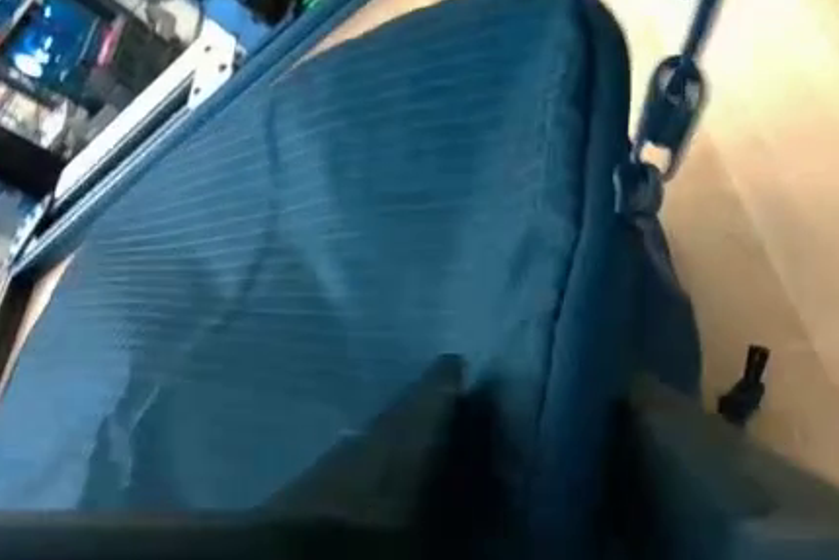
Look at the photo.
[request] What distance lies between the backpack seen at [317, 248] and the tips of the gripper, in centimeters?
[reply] 10.8
